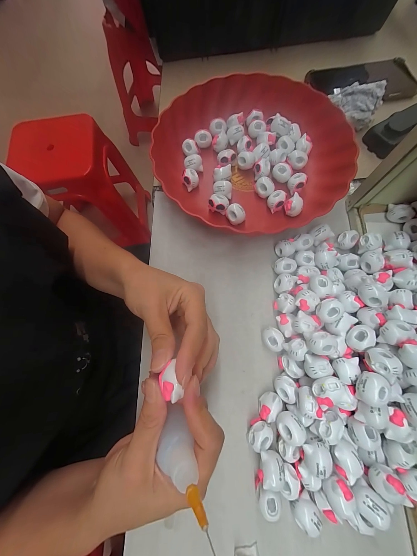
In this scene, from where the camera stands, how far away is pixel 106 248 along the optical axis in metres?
0.23

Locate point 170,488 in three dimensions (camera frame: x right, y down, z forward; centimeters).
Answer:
(-2.3, 13.1, 12.6)

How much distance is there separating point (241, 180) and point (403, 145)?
0.549 ft

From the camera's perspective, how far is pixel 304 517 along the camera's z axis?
169 millimetres

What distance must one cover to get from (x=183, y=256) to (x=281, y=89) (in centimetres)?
27.7

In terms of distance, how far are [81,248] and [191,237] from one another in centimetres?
13.1

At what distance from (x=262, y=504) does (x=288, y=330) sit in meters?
0.15

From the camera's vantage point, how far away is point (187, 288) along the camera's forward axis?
0.566ft

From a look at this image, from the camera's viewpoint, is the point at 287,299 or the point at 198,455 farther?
the point at 287,299

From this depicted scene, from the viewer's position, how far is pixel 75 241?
0.802 feet

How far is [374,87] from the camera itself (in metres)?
0.27

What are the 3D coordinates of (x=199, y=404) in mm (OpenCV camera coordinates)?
(-6, 82, 131)

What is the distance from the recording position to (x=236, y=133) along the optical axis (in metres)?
0.29

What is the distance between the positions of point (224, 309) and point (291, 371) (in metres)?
0.09

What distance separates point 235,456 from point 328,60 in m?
0.68

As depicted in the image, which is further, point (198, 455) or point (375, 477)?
point (375, 477)

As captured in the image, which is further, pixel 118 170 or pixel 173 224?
pixel 118 170

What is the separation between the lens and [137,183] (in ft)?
3.46

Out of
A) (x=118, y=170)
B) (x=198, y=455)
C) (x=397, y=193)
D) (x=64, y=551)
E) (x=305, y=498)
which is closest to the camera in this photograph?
(x=198, y=455)

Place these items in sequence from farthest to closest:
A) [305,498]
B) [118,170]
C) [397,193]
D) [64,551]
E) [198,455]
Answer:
[118,170] > [397,193] > [305,498] > [64,551] > [198,455]

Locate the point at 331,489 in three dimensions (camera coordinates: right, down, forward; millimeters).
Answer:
(99, 170, 163)

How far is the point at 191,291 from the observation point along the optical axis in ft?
0.56

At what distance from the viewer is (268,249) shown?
0.26m
